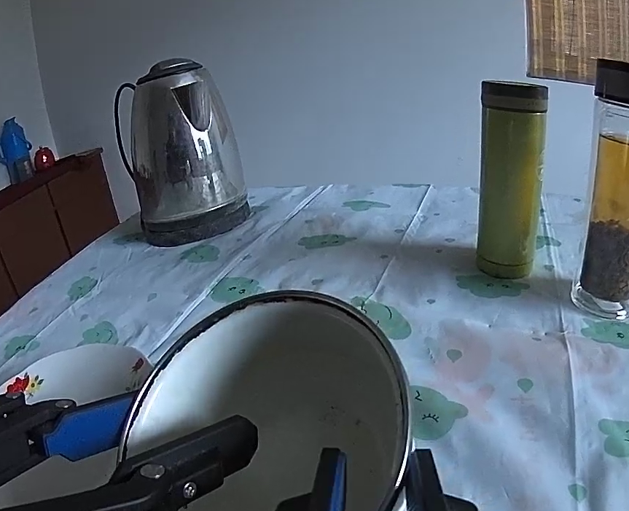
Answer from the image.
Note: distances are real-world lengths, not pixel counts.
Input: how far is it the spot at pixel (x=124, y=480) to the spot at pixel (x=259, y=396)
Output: Around 7 cm.
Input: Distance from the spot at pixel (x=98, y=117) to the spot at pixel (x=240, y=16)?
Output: Around 104 cm.
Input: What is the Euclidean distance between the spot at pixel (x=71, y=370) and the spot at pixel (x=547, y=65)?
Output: Around 173 cm.
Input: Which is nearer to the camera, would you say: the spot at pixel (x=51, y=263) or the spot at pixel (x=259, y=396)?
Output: The spot at pixel (x=259, y=396).
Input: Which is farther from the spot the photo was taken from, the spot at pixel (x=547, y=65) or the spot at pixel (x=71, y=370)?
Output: The spot at pixel (x=547, y=65).
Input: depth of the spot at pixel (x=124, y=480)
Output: Around 10 cm.
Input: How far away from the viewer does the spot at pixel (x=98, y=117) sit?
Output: Around 223 cm.
